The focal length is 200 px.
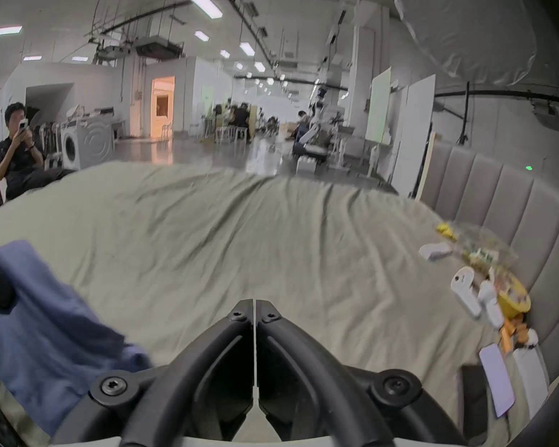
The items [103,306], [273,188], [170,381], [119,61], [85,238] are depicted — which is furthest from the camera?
[119,61]

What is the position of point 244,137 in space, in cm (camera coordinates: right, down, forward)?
(-98.4, -248.5, 550.0)

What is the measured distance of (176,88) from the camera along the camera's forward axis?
541.9 cm

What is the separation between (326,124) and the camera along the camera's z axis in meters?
3.688

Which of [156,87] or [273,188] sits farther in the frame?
[156,87]

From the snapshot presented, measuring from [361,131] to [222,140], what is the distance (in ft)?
12.741

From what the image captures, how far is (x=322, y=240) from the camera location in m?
0.501

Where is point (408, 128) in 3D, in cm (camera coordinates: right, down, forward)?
(200.9, -139.6, 250.1)

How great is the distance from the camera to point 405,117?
2.603 metres

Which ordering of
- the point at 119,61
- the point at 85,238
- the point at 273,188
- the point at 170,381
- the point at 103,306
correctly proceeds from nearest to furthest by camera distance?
the point at 170,381 → the point at 103,306 → the point at 85,238 → the point at 273,188 → the point at 119,61

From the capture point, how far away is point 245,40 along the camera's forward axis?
5.110 meters

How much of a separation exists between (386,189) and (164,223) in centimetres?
346.3

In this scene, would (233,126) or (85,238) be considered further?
(233,126)

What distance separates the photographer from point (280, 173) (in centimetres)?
319.5

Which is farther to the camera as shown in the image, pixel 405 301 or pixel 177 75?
pixel 177 75

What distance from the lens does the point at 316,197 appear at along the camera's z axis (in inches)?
30.44

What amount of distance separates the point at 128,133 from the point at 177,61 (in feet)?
10.373

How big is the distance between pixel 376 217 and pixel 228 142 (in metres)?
5.542

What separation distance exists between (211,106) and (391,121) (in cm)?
611.1

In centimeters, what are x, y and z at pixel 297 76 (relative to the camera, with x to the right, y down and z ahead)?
(79.1, -518.5, 600.5)

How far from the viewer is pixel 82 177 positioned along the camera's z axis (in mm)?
685

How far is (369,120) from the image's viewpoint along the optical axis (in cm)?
377.9

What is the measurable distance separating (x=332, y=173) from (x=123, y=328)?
3705 mm
